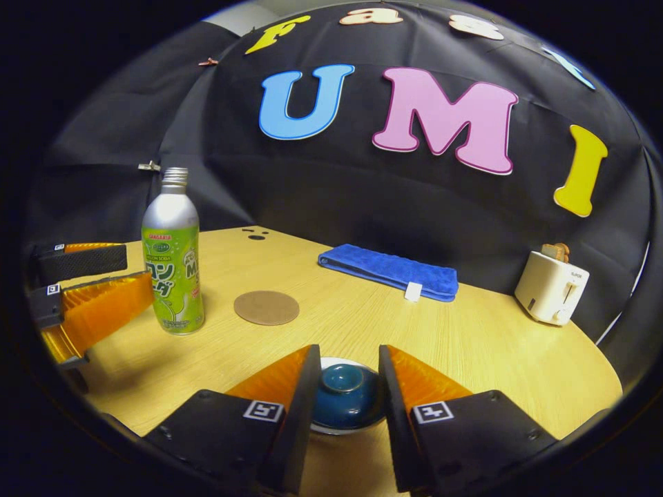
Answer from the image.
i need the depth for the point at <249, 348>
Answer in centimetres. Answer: 21 cm
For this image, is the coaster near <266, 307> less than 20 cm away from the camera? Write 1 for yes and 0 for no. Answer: 0
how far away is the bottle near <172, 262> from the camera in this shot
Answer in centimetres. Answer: 18 cm
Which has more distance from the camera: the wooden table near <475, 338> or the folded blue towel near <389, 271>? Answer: the folded blue towel
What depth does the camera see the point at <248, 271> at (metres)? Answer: 0.45 m
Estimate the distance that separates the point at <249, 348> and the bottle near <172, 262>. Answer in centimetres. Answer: 13 cm
